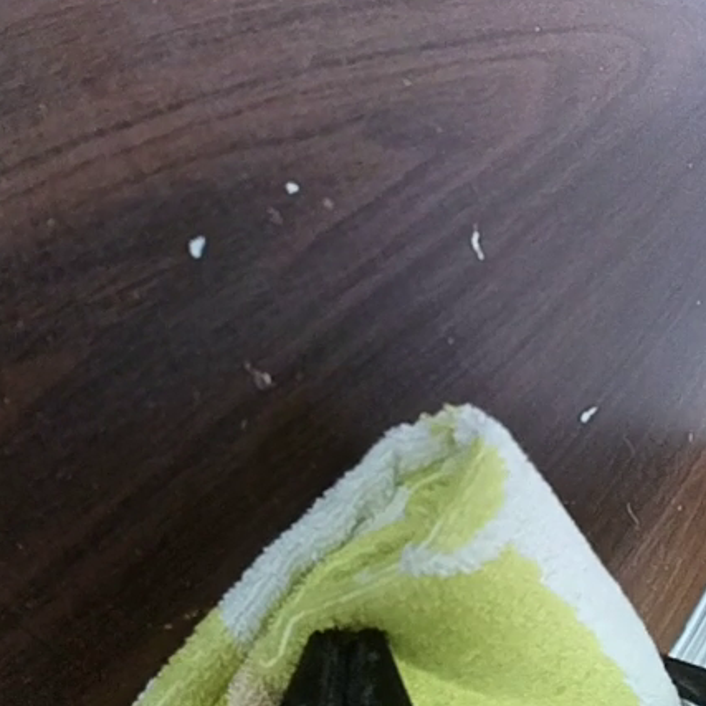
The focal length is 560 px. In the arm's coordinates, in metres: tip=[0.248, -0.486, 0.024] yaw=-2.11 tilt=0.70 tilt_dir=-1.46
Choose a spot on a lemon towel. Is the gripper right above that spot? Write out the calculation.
Lemon towel: pixel (445, 548)
Where the gripper would land: (303, 619)
Offset right in the picture: about 0.003 m
Offset up in the picture: about 0.026 m
Picture right, in the arm's axes = (cos(yaw), sin(yaw)) = (cos(-2.11), sin(-2.11)) = (-0.513, -0.858)
Picture up, in the arm's axes = (-sin(yaw), cos(yaw)) = (0.858, -0.513)
Move = offset right * picture right + offset up * picture up = 0.003 * (-0.513, -0.858) + 0.026 * (0.858, -0.513) = (0.021, -0.016) m
New position = tip + move = (0.248, -0.486) + (0.021, -0.016) = (0.269, -0.502) m
Length of the move = sqrt(0.021^2 + (-0.016)^2) = 0.026 m
Lined up (within 0.02 m)? 0.026 >= 0.02, so no
